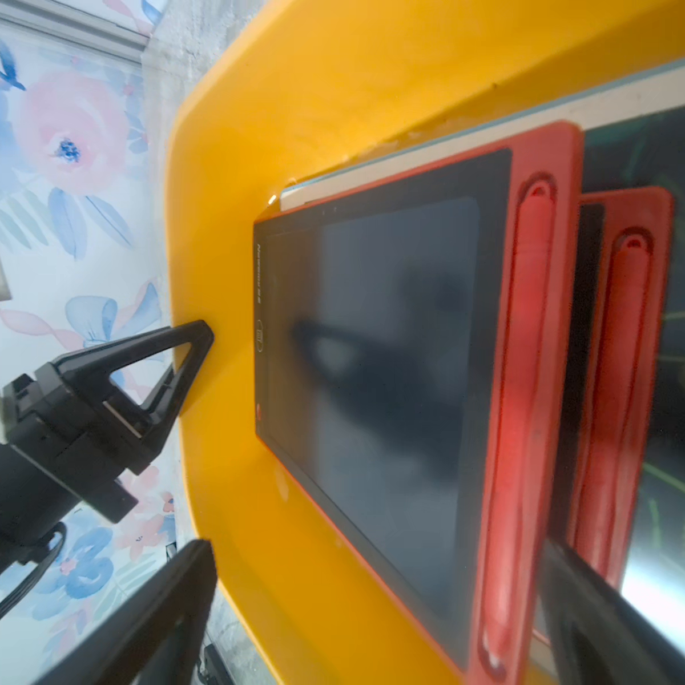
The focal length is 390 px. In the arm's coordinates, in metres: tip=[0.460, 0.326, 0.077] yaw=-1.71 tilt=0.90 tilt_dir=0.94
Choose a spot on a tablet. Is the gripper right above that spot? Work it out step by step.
Tablet: pixel (412, 277)
Spot straight below the gripper: (466, 513)
Error right in the picture ~ -0.026 m
Error up in the picture ~ 0.067 m
Picture right, in the arm's axes = (cos(yaw), sin(yaw)) = (cos(-1.71), sin(-1.71)) = (-0.139, -0.990)
Picture up, in the arm's axes = (-sin(yaw), cos(yaw)) = (0.990, -0.139)
Move = error right * picture right + error up * picture up = -0.026 * (-0.139, -0.990) + 0.067 * (0.990, -0.139) = (0.070, 0.016) m
Target = tip + move = (0.460, 0.326) + (0.070, 0.016) = (0.530, 0.342) m
Distance to move = sqrt(0.070**2 + 0.016**2) = 0.072 m
Lined up (within 0.02 m)? 0.072 >= 0.02, so no
